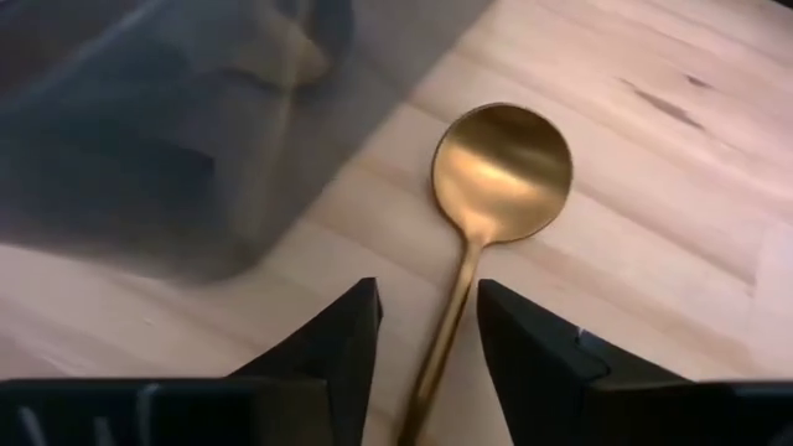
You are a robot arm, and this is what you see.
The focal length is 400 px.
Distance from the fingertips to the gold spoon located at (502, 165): 50 millimetres.
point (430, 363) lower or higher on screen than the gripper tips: Lower.
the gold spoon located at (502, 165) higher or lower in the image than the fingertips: Higher.
